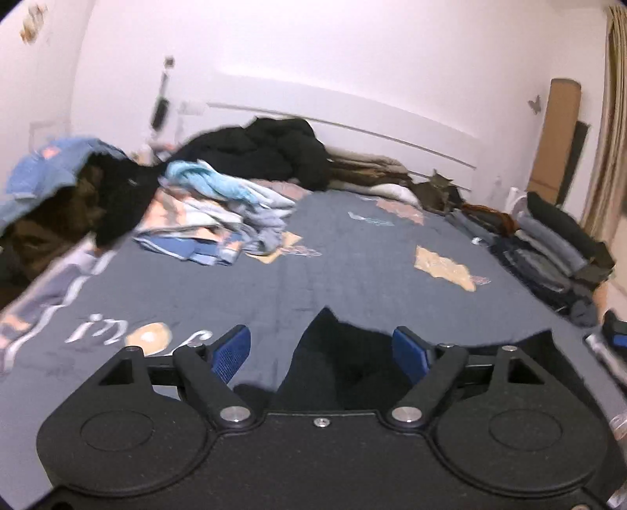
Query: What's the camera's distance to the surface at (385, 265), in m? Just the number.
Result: 0.724
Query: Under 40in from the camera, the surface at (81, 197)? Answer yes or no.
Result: yes
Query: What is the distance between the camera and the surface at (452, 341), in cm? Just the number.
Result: 48.8
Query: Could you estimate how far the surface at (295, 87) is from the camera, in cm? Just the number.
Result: 141.3
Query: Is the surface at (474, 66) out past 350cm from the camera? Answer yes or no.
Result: no
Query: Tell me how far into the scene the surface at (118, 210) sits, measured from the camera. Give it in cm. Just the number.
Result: 51.7
